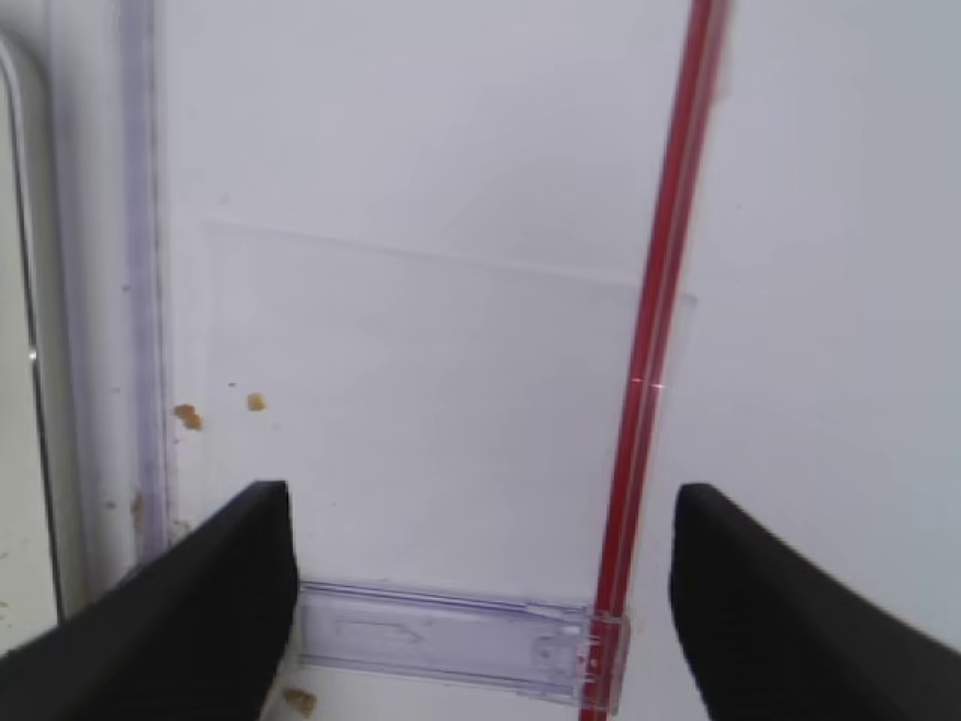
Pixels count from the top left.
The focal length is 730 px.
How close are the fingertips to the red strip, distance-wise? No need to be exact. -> 159 millimeters
